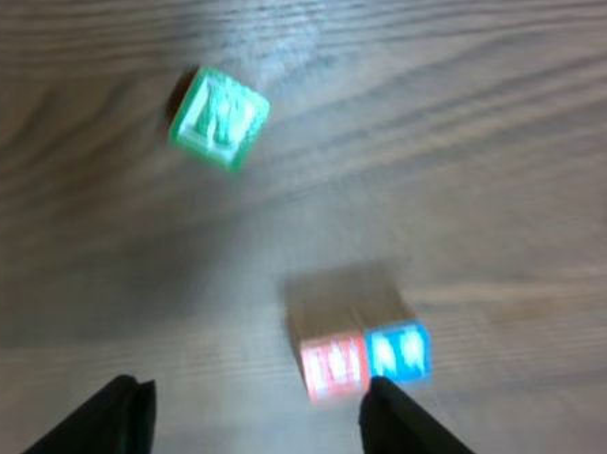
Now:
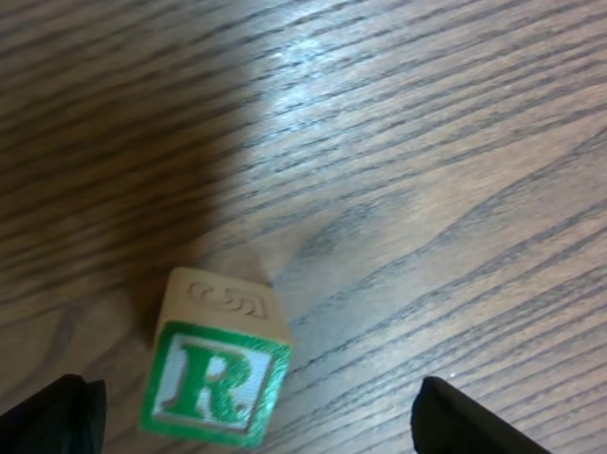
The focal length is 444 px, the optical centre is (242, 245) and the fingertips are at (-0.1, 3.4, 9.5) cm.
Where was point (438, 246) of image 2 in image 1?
[368, 97]
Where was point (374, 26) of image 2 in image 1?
out of view
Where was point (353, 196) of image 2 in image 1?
[323, 47]
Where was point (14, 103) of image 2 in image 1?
out of view
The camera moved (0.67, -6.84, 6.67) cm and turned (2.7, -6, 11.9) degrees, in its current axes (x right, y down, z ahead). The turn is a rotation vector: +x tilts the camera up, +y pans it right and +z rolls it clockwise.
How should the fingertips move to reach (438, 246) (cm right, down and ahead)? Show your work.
Match in image 1: (368, 97)
Lens distortion: small
Without the rotation = (368, 97) rotated by (-2.7, 6, -11.9) degrees = (385, 88)
Disparity in y = 88 - 246 = -158 px
Pixels from centre = 88 - 245 = -157 px
Depth = (focal length · move down - pixels from centre · move ahead) / disparity = (444 · (-6.84) - (-157) · 6.67) / (-158) = (-3036.96 - (-1047.19)) / (-158) = -1989.77 / (-158) = 12.6 cm
Right of the camera = (x - centre x) · depth / focal length = (438 - 242) · 12.6 / 444 = 5.6 cm
Down from the camera = (y - centre y) · depth / focal length = (246 - 245) · 12.6 / 444 = 0.0 cm
Offset = (right, down, depth) - fingertips = (5.6, 0.0, 12.6) - (-0.1, 3.4, 9.5) = (5.7, -3.4, 3.1) cm
Between the fingers? no
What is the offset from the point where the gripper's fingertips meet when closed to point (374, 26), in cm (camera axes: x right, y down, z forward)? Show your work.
Match in image 1: out of view, so can't triangulate
Depth by eye ≈ 10.4 cm
Right of the camera = (x - centre x) · depth / focal length = (374 - 242) · 10.4 / 444 = 3.1 cm
Down from the camera = (y - centre y) · depth / focal length = (26 - 245) · 10.4 / 444 = -5.1 cm
Offset = (right, down, depth) - fingertips = (3.1, -5.1, 10.4) - (-0.1, 3.4, 9.5) = (3.2, -8.5, 0.9) cm
Between the fingers? no
